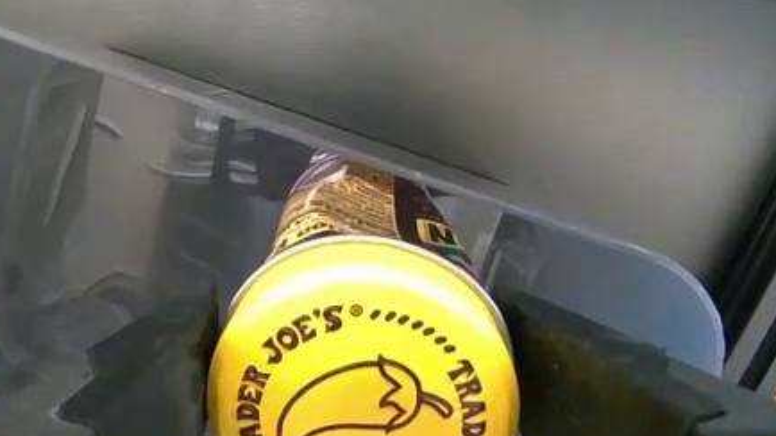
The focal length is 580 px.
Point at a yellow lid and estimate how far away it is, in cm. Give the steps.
Location: (363, 381)
Opposite edges: (210, 380), (515, 380)
Size in the image = 515 - 210 = 305 px
True size ~ 4.6 cm
Distance = focal length * true size / size in the image = 580 * 4.6 / 305 = 8.7 cm
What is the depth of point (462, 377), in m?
0.084
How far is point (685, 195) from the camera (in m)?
0.192
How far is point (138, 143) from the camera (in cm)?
20.1
